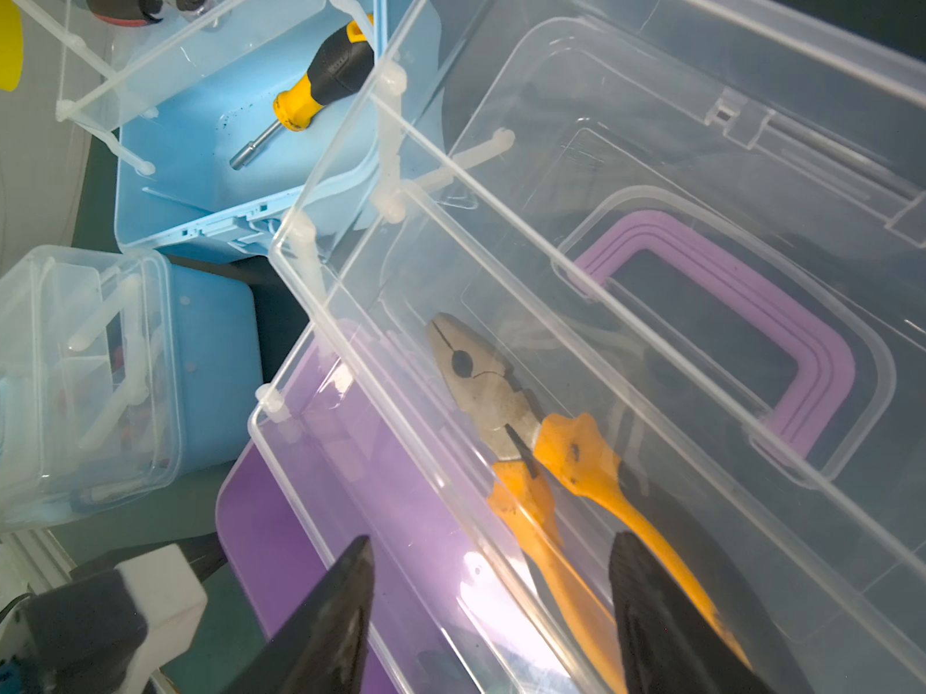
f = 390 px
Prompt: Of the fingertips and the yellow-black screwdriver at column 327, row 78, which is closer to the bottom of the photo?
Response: the fingertips

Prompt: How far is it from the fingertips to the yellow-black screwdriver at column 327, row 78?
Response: 31.8 cm

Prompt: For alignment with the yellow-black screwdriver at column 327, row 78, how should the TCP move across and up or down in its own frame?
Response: 11.2 cm to the left, then 12.2 cm up

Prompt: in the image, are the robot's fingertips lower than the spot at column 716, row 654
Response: no

